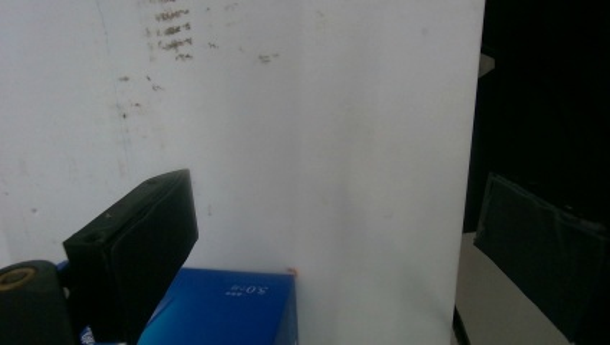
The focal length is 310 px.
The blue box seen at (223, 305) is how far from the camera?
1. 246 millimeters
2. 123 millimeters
1. 246 millimeters

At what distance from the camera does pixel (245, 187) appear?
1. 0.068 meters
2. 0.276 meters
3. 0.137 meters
2. 0.276 meters

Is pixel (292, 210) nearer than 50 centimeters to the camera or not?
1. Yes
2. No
1. Yes

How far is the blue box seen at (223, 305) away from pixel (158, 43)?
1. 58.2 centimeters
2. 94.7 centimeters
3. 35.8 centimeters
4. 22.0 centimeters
4. 22.0 centimeters

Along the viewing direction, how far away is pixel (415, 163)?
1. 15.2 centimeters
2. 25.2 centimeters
2. 25.2 centimeters

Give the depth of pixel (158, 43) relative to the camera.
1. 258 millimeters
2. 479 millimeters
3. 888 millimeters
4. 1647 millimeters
1. 258 millimeters

